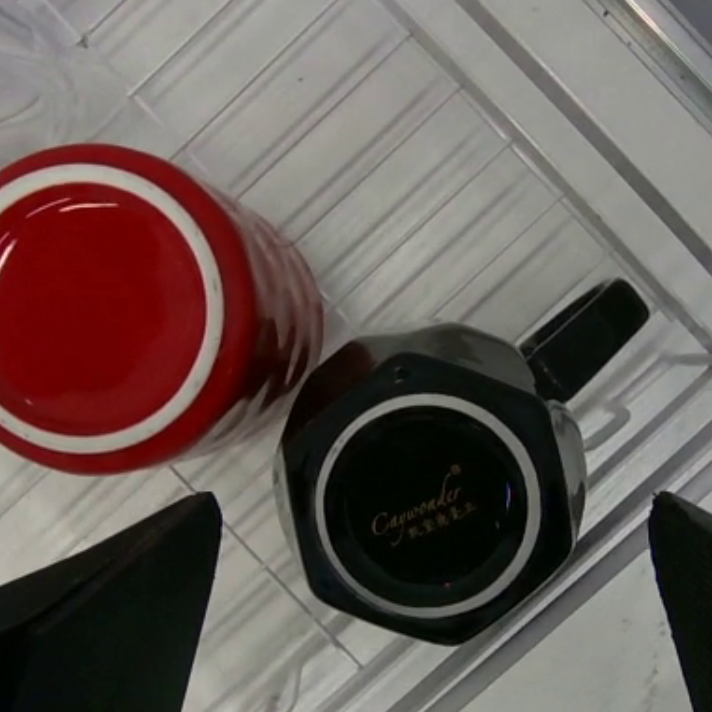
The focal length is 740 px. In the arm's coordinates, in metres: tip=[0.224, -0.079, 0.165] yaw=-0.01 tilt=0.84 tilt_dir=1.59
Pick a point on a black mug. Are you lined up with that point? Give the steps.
Black mug: pixel (430, 462)
Spot straight below the gripper: (428, 485)
Gap right in the picture ≈ 0.001 m
Gap up in the picture ≈ 0.004 m
Picture right, in the arm's axes = (cos(yaw), sin(yaw)) = (cos(-0.01), sin(-0.01)) = (1.000, -0.010)
Picture up, in the arm's axes = (-sin(yaw), cos(yaw)) = (0.010, 1.000)
Move = gap right * picture right + gap up * picture up = 0.001 * (1.000, -0.010) + 0.004 * (0.010, 1.000) = (0.001, 0.004) m
Target = tip + move = (0.224, -0.079) + (0.001, 0.004) = (0.225, -0.075) m
Distance to move = sqrt(0.001^2 + 0.004^2) = 0.004 m
Lined up (within 0.02 m)? 0.004 < 0.02, so yes
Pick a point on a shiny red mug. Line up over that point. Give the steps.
Shiny red mug: pixel (124, 320)
Spot straight below the gripper: (428, 485)
Gap right in the picture ≈ -0.074 m
Gap up in the picture ≈ 0.035 m
Picture right, in the arm's axes = (cos(yaw), sin(yaw)) = (cos(-0.01), sin(-0.01)) = (1.000, -0.010)
Picture up, in the arm's axes = (-sin(yaw), cos(yaw)) = (0.010, 1.000)
Move = gap right * picture right + gap up * picture up = -0.074 * (1.000, -0.010) + 0.035 * (0.010, 1.000) = (-0.074, 0.036) m
Target = tip + move = (0.224, -0.079) + (-0.074, 0.036) = (0.150, -0.043) m
Distance to move = sqrt((-0.074)^2 + 0.036^2) = 0.082 m
Lined up before the move (within 0.02 m)? 0.082 >= 0.02, so no
